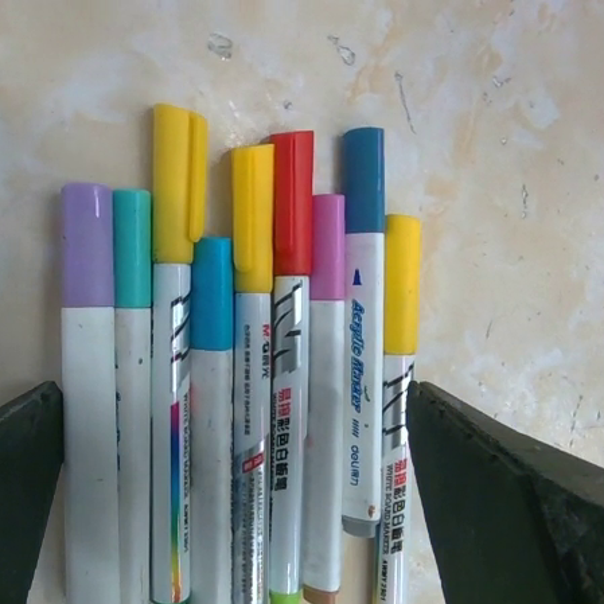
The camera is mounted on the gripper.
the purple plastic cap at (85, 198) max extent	3.0 centimetres.
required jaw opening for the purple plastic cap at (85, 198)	1.2 centimetres.
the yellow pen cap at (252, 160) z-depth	15.5 centimetres.
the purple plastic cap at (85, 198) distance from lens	14.3 centimetres.
